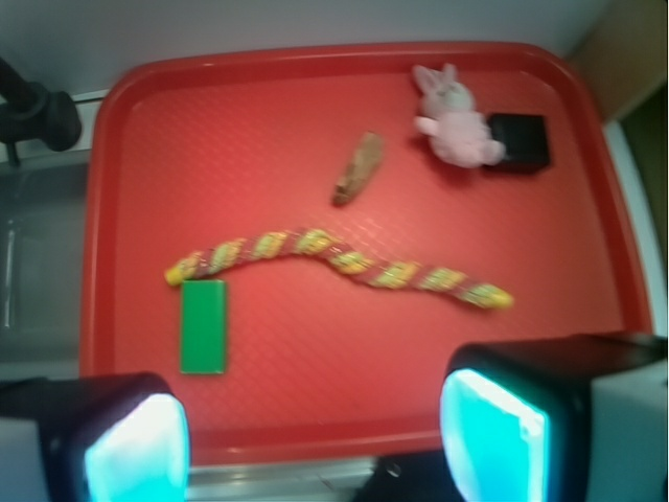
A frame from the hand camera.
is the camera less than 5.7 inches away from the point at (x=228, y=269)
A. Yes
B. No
B
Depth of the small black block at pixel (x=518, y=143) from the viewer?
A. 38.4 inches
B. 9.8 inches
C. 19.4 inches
B
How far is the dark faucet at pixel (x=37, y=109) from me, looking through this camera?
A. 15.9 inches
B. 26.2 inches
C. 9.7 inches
C
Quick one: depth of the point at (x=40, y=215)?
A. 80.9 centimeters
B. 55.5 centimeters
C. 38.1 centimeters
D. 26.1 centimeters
D
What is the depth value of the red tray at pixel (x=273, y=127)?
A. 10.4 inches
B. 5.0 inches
A
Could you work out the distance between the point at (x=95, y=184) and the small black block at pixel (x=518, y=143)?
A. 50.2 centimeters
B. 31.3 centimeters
B
